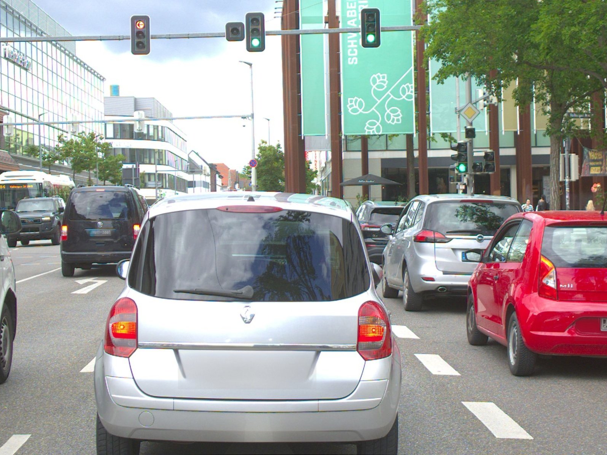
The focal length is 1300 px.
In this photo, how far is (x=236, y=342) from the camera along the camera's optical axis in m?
6.64

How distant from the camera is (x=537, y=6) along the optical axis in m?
23.7

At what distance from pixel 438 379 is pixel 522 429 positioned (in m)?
2.31

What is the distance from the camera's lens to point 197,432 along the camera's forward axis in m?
6.60

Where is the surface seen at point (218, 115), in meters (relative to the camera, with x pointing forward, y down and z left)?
(65.20, -5.62, 4.25)

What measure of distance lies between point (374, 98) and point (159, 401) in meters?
58.8

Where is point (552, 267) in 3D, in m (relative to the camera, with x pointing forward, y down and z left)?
(11.31, 0.35, -2.16)

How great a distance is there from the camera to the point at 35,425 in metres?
8.83

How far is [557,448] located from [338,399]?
7.04ft

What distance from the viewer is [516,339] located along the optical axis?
466 inches

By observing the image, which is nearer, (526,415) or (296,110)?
(526,415)

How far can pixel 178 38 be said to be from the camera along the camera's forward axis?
34748mm

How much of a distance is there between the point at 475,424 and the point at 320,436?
264 centimetres

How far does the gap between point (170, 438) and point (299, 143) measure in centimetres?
6419

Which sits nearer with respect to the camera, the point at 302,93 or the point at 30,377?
the point at 30,377

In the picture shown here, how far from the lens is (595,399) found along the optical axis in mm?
10325

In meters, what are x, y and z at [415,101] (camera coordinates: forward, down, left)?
(64.90, -6.24, -5.59)

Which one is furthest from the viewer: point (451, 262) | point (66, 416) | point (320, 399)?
point (451, 262)

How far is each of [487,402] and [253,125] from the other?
55.6 metres

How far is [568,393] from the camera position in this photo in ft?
34.9

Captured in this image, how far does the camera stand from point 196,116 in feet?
214

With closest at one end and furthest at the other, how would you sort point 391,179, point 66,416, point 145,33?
1. point 66,416
2. point 145,33
3. point 391,179

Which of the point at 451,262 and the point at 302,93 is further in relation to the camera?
the point at 302,93
